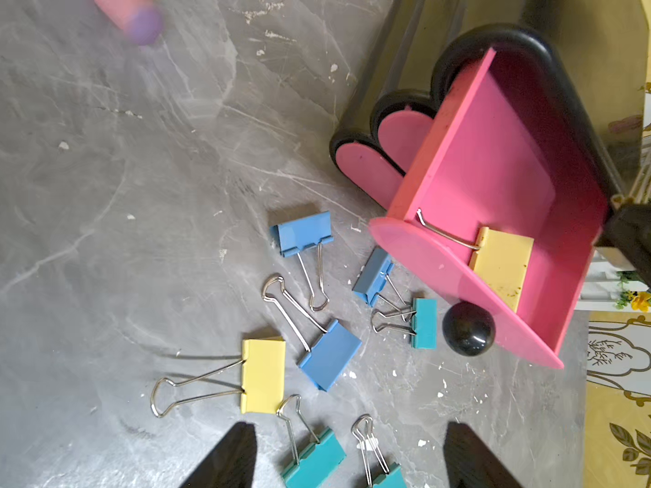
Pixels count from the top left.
Would the left-right distance between the black knob and the teal clip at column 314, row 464 start shrinking if the black knob rolled toward the right of the picture?
No
Which direction, left or right, would the black knob travel in this view if relocated farther from the gripper on the same side?
Right
